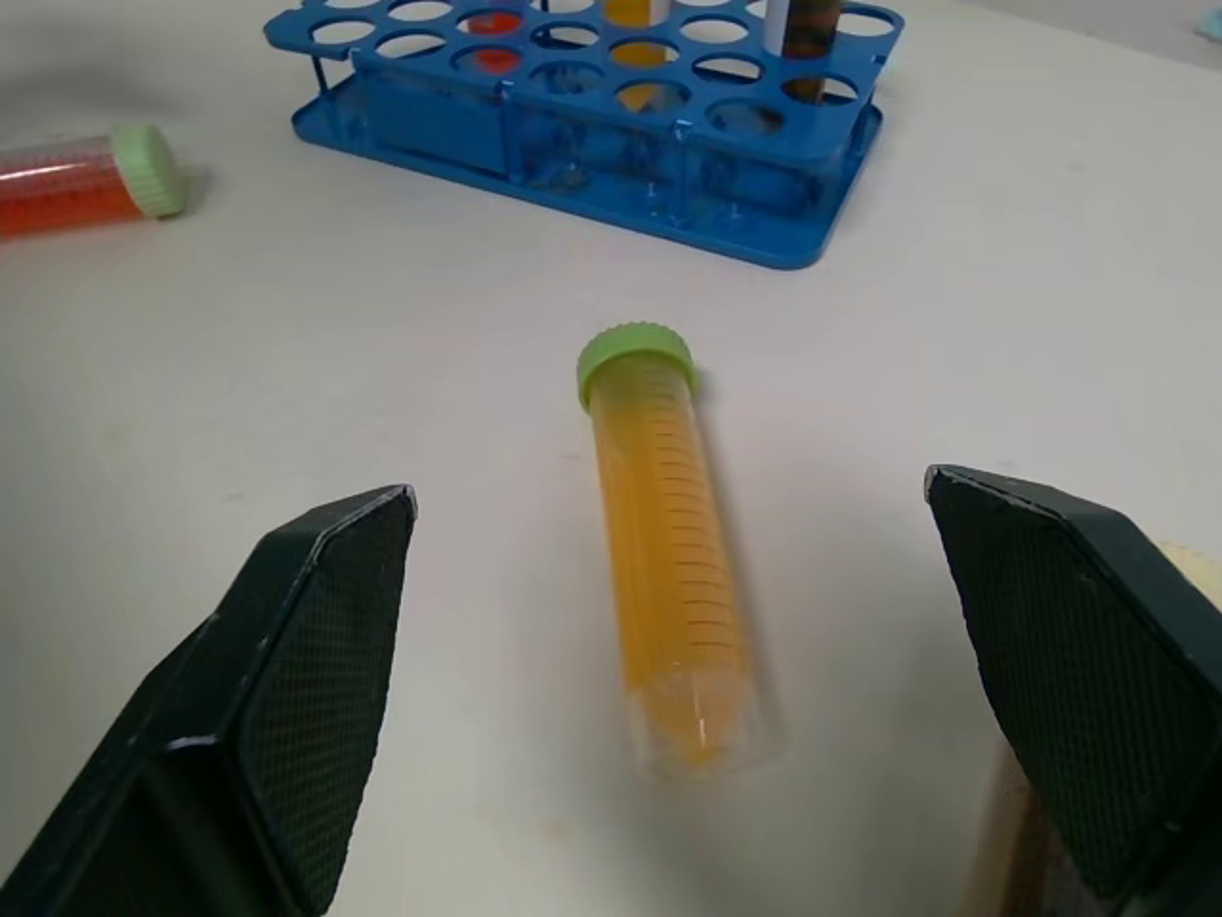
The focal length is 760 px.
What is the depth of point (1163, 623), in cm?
6.2
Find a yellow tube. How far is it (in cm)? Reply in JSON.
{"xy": [669, 541], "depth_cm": 17.5}
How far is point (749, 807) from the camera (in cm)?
15.6
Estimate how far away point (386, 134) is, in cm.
31.2
